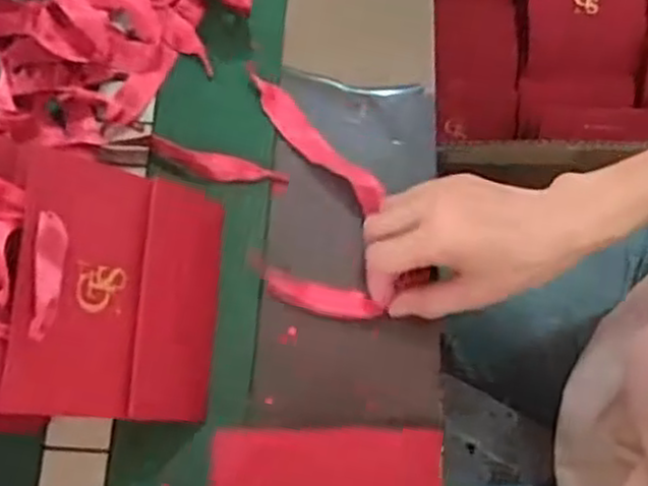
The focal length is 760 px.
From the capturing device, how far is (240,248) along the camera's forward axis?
0.494 metres

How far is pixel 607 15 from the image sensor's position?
86.3 cm

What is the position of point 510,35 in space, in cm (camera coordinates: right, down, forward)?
(22.2, -24.8, 89.6)

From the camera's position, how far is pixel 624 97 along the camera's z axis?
87.7cm

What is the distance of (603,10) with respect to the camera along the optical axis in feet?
2.831

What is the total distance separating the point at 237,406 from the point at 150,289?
0.307ft

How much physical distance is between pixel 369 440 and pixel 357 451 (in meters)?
0.010

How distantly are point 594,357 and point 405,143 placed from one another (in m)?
0.192

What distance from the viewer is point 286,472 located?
450mm

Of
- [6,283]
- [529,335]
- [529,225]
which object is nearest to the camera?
[6,283]

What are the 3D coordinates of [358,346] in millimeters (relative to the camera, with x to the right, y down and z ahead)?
(23, 67, 495)

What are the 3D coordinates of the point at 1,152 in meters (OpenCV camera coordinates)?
(-0.167, -0.047, 0.402)

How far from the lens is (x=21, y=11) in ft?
1.700

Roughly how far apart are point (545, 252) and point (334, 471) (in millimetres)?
182

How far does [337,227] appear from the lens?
505 millimetres

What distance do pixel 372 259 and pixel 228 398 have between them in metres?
0.125

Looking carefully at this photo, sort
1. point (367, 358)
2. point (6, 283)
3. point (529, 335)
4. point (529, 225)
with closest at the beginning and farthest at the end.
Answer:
point (6, 283)
point (529, 225)
point (367, 358)
point (529, 335)

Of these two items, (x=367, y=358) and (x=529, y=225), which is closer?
(x=529, y=225)

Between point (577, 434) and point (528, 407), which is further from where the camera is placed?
point (528, 407)

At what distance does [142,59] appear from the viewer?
1.705 ft

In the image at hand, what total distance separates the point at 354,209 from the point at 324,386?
11.8cm

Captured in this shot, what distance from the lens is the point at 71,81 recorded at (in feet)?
1.724
